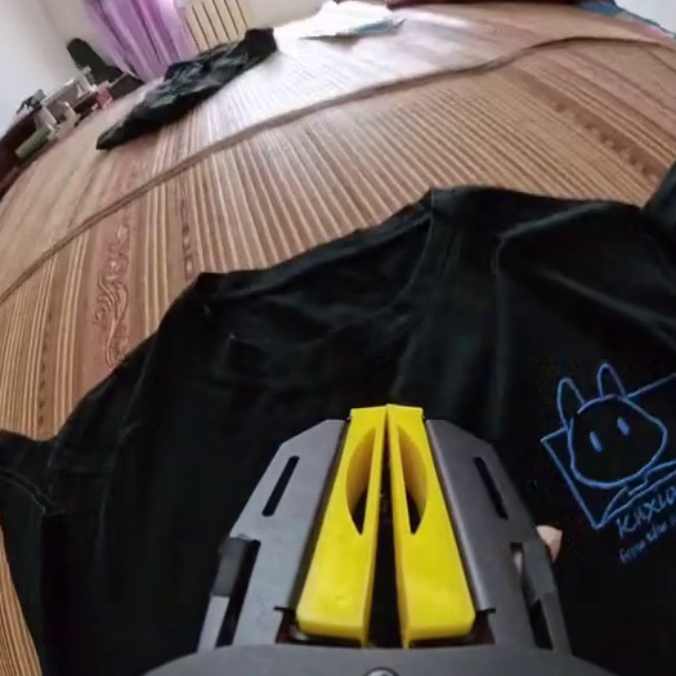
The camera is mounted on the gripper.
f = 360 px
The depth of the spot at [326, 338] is 246 millimeters.
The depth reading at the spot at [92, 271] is 394 millimeters.
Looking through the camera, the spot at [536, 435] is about 180 millimeters away.
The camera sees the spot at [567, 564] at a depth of 143 millimeters.
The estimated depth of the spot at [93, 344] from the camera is 322 millimeters.
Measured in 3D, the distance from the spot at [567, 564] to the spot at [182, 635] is 246 millimeters.
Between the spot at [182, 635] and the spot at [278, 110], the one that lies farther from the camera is the spot at [278, 110].
